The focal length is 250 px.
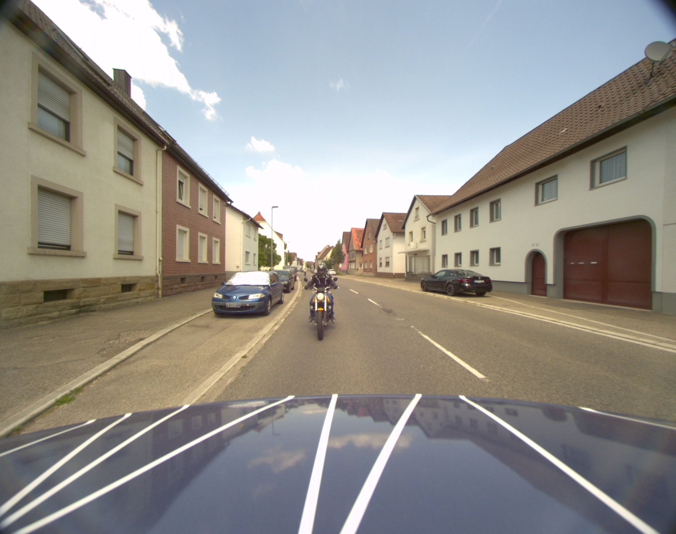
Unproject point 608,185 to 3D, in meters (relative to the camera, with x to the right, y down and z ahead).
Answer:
(9.64, -2.88, 8.97)

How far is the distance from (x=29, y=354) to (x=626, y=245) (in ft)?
52.7

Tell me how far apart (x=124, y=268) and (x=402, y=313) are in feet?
33.2

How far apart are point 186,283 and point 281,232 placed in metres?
51.5

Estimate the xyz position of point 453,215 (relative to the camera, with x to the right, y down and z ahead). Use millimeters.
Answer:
(8714, -3906, 18880)

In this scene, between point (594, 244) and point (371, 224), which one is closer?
point (594, 244)

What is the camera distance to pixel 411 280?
86.7 ft

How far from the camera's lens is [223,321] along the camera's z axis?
7.63 meters

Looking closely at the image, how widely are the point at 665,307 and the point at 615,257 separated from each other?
2198mm

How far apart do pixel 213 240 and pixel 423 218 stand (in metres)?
18.5

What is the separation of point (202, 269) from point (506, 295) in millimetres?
17502

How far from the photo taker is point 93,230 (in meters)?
7.51

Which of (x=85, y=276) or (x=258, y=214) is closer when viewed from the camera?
(x=85, y=276)

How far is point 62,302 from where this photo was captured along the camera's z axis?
22.0 ft

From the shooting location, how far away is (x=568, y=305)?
32.2 feet

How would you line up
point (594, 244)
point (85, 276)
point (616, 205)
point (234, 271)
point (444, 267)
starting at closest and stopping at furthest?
1. point (85, 276)
2. point (616, 205)
3. point (594, 244)
4. point (444, 267)
5. point (234, 271)

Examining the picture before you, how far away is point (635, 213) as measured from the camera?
801 cm

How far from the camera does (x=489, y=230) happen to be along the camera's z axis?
15018 millimetres

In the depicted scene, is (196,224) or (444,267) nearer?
(196,224)

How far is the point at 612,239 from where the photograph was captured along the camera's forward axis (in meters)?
8.99

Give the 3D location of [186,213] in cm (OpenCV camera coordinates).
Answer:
(-824, -291, 1338)

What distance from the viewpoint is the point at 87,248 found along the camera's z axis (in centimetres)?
731

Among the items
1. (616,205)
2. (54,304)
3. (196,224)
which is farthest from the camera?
(196,224)
